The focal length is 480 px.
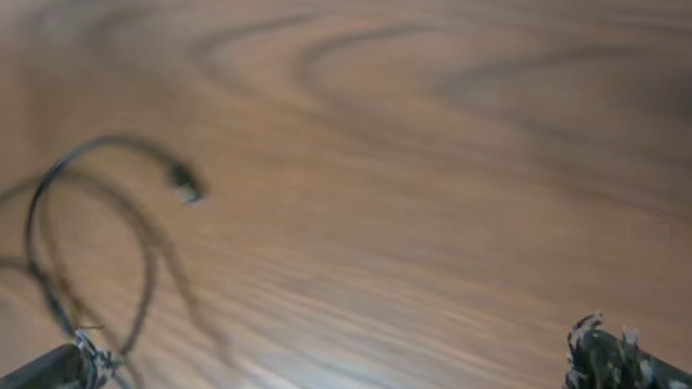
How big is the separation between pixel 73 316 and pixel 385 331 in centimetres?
24.5

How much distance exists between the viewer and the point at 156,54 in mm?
391

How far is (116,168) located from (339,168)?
0.612ft

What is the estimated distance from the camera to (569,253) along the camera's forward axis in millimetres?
282

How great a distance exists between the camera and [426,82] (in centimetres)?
32.6

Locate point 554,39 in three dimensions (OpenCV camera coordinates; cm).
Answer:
(12.9, -9.7, 31.0)

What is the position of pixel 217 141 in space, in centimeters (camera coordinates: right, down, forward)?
(-9.7, -4.0, 35.9)

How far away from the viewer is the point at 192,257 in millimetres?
344

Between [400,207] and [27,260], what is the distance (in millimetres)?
312

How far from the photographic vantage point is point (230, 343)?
0.322m

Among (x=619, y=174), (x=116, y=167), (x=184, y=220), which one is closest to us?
(x=619, y=174)

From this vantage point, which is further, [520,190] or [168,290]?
[168,290]

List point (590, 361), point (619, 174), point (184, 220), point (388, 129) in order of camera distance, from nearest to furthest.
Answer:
point (590, 361)
point (619, 174)
point (388, 129)
point (184, 220)

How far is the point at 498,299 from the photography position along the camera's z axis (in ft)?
0.940

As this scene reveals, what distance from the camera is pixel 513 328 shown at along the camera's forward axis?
0.281 metres

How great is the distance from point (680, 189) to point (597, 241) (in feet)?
0.169

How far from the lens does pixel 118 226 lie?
0.367 metres

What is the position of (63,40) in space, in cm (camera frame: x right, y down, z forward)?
(-25.6, -13.9, 42.4)

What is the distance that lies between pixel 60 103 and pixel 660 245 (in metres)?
0.458

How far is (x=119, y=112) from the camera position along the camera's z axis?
0.390 meters

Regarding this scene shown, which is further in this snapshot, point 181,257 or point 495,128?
point 181,257

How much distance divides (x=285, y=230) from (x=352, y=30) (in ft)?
0.494

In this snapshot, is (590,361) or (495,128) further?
(495,128)
